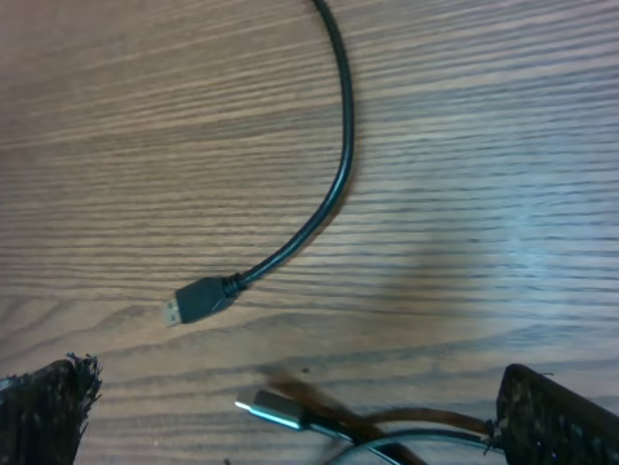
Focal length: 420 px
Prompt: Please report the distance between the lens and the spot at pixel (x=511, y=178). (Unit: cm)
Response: Approximately 16.2cm.

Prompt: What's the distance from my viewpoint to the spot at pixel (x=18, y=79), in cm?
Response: Approximately 25.2cm.

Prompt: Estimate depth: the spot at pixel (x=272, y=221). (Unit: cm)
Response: Approximately 19.0cm.

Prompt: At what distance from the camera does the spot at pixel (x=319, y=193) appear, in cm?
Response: Approximately 18.5cm.

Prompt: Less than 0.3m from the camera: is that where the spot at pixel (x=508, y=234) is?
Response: Yes.

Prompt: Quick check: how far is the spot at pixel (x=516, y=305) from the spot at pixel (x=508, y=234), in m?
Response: Approximately 0.027m.

